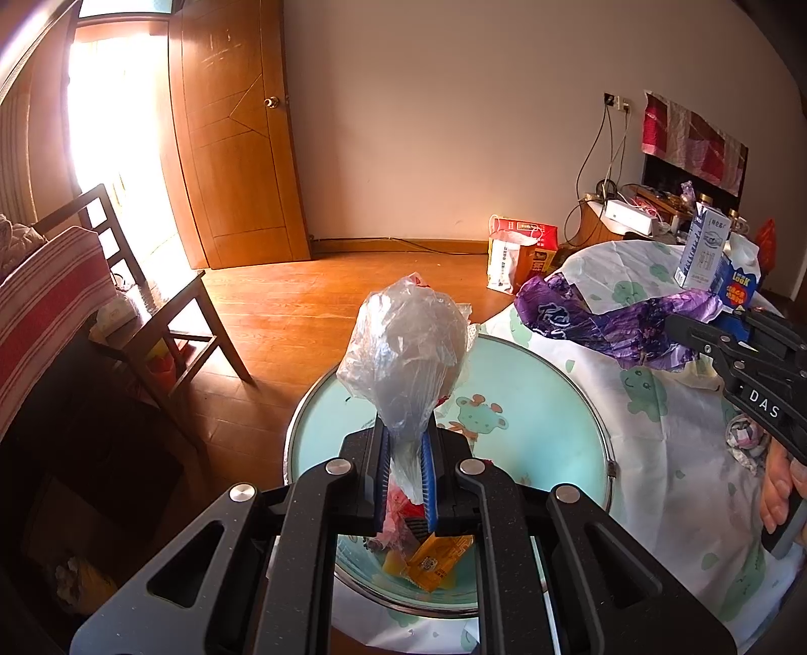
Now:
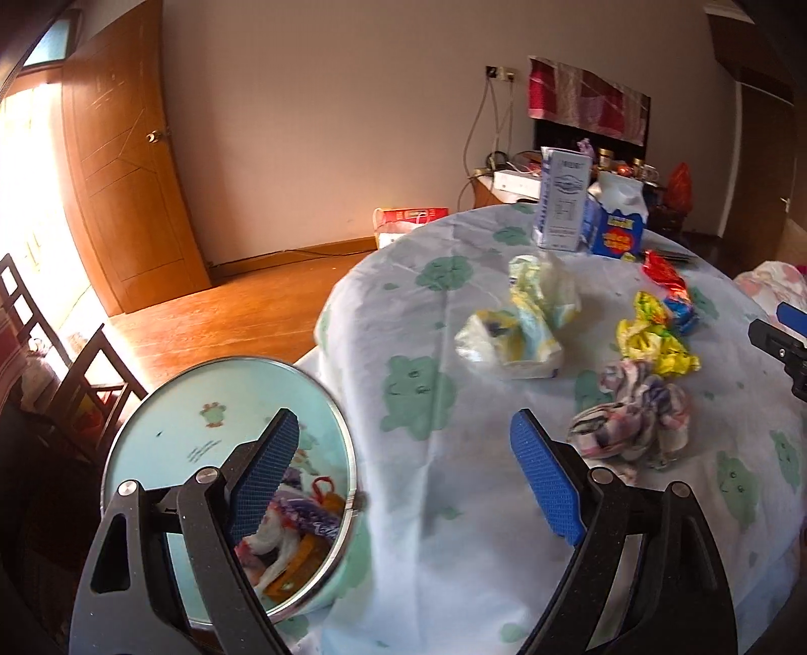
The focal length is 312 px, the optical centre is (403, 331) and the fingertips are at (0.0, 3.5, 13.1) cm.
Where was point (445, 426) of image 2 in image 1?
[666, 413]
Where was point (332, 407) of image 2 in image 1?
[576, 393]
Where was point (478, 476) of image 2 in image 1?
[688, 451]
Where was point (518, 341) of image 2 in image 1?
[699, 360]
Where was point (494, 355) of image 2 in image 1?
[689, 368]
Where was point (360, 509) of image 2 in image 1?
[614, 475]
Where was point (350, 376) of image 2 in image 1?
[589, 368]
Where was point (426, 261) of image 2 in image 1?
[614, 281]
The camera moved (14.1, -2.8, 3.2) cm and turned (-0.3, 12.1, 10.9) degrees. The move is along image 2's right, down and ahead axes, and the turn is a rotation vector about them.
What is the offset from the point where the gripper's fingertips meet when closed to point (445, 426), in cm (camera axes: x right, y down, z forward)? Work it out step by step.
Match in image 1: (666, 413)
Lens distortion: too large to triangulate
Depth ≈ 17.2 cm
Right of the camera ≈ 2.4 cm
Down from the camera ≈ 5.4 cm
Offset = (right, down, depth) - fingertips = (2.4, 5.4, 17.2) - (0.0, 3.5, 13.1) = (2.4, 1.9, 4.1) cm
Would the fingertips close on that exact spot? no
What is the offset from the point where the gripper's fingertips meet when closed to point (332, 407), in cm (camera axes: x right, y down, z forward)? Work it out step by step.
Match in image 1: (576, 393)
Lens distortion: too large to triangulate
Depth ≈ 20.4 cm
Right of the camera ≈ -4.9 cm
Down from the camera ≈ 5.2 cm
Offset = (right, down, depth) - fingertips = (-4.9, 5.2, 20.4) - (0.0, 3.5, 13.1) = (-4.9, 1.7, 7.3) cm
Would the fingertips close on that exact spot? no
